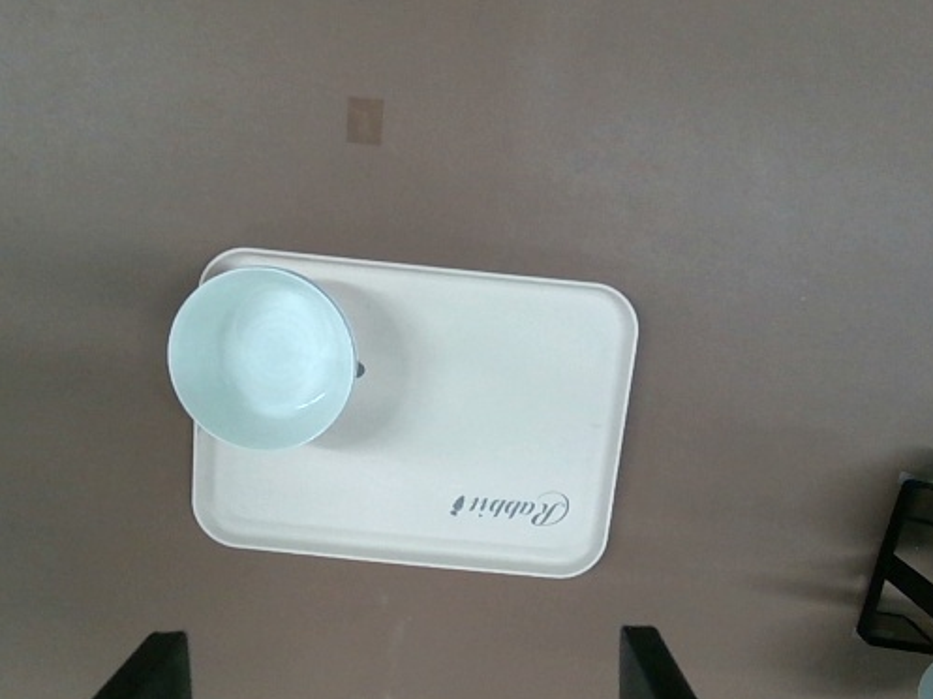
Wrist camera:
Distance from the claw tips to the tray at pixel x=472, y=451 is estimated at 15in.
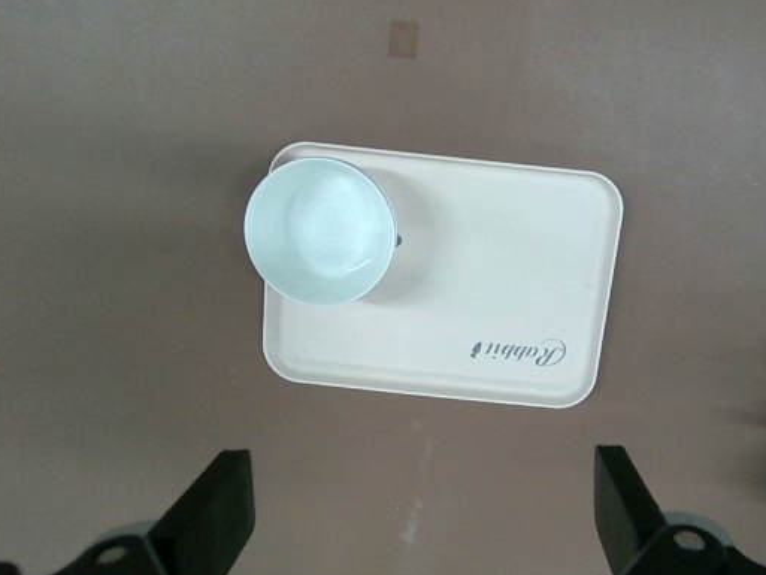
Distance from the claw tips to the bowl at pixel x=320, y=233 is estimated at 14in.
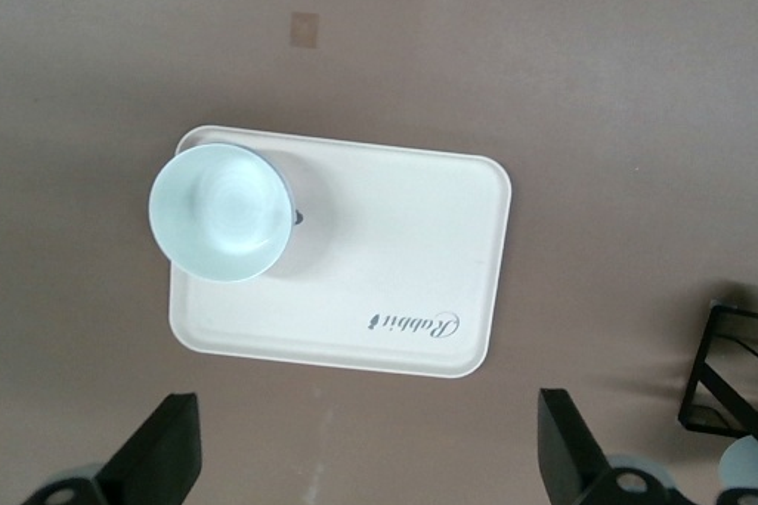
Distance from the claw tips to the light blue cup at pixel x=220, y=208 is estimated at 15in.
